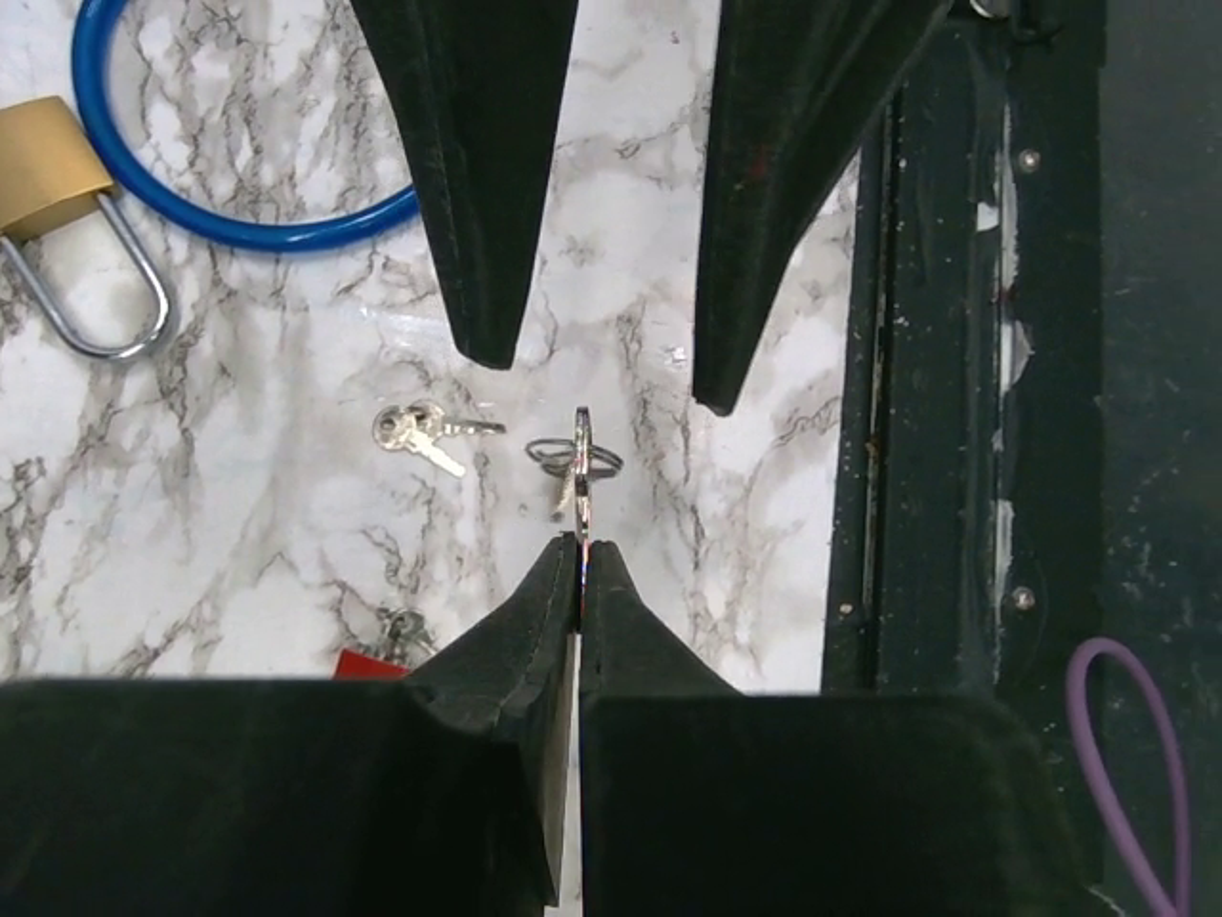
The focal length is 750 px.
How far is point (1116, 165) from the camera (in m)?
0.425
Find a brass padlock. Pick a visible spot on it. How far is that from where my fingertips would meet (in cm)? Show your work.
Where the fingertips would meet: at (584, 562), depth ≈ 14.9 cm
Brass padlock: at (52, 176), depth ≈ 30.8 cm
Forward = object depth - fingertip depth = 30.8 - 14.9 = 15.9 cm
Right of the fingertips ≈ -22.8 cm
Down from the fingertips ≈ -14.0 cm
Distance = √(forward² + right² + down²) = √(15.9² + (-22.8)² + (-14.0)²) = 31.1 cm
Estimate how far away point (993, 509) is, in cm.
38.3
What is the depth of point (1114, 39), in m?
0.437
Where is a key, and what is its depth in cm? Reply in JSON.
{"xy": [396, 428], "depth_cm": 33.3}
